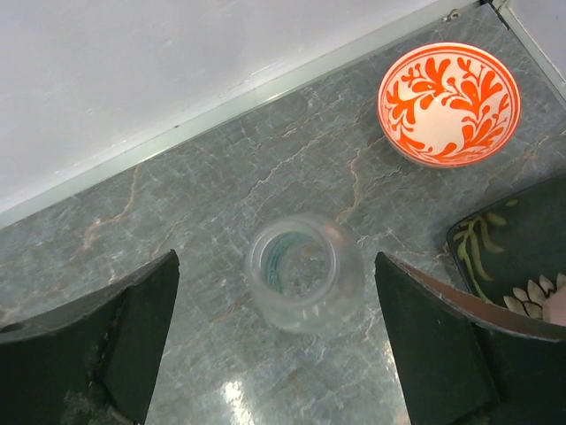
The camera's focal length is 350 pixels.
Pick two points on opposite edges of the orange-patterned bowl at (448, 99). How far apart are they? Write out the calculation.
Physical size ≈ 11.4 cm
Edge pixels: (378, 104), (520, 104)
Size in the image = 520 - 378 = 142 px
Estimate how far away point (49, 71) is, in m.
0.279
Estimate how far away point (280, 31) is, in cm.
34.0
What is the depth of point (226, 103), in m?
0.391
